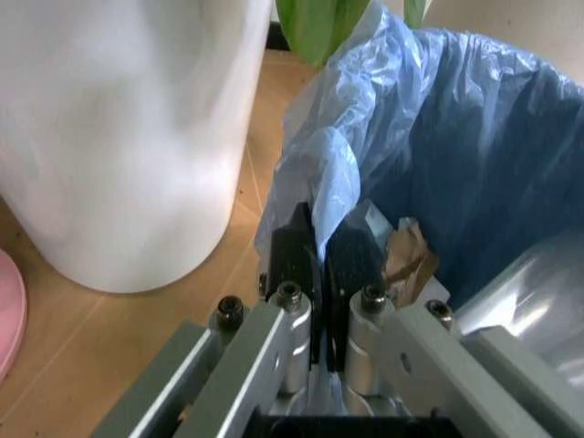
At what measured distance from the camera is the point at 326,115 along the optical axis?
5.27 inches

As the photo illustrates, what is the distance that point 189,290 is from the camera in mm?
498

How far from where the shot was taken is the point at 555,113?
0.177 metres

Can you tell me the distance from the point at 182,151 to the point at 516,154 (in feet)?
0.970

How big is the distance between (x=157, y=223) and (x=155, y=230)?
0.038ft

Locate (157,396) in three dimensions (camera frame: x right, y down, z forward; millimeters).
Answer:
(-30, 30, 67)

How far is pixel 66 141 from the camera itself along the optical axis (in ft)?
0.884

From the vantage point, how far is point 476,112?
0.600ft

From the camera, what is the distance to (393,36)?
0.460 ft

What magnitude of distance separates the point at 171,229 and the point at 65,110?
0.173 m

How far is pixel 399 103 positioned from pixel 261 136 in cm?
57.2

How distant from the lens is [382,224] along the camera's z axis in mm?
272

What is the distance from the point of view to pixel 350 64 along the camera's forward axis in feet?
0.449

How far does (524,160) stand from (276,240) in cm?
19.1

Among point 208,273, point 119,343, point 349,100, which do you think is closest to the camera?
point 349,100

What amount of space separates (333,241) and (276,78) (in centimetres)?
77.3

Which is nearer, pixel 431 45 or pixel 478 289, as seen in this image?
pixel 431 45

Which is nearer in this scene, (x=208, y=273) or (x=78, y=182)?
(x=78, y=182)

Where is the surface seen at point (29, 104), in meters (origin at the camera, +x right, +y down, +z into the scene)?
(-0.218, -0.072, 0.246)

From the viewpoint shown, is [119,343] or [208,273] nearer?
[119,343]

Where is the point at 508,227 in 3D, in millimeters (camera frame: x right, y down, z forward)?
(168, 5, 228)

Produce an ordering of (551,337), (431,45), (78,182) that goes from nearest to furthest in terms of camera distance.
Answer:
(431,45) < (551,337) < (78,182)

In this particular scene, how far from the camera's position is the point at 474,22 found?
0.549 meters
